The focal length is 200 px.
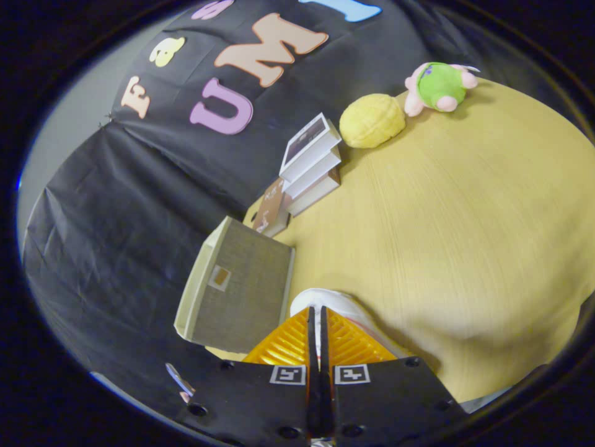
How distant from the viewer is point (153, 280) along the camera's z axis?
0.78 meters

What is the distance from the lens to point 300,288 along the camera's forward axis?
359 millimetres

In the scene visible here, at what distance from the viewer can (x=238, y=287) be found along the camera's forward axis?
1.060 ft

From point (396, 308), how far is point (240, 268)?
263mm

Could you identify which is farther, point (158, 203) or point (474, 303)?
point (158, 203)

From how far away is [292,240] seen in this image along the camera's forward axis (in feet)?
1.61

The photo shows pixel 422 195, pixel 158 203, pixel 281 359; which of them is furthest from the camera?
pixel 158 203

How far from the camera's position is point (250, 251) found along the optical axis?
37.6cm

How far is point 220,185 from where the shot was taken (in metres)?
1.19

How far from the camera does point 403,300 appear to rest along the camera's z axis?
19.3cm

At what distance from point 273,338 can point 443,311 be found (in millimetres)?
169

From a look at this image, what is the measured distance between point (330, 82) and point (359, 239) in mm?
769

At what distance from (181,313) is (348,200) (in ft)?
1.60

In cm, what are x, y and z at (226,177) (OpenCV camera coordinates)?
(-43.0, -31.3, 114.5)

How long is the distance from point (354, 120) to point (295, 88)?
0.54m

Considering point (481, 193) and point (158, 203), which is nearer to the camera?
point (481, 193)

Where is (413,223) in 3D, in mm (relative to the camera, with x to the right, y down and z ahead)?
(156, -1, 244)

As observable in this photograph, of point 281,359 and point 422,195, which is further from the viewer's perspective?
point 422,195

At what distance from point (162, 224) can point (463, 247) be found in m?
1.21

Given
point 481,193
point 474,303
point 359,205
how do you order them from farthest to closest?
1. point 359,205
2. point 481,193
3. point 474,303

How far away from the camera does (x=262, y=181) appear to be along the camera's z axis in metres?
1.14

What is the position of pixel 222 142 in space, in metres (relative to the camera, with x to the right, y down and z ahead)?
(-0.418, -0.506, 0.980)

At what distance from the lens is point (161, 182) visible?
3.318ft
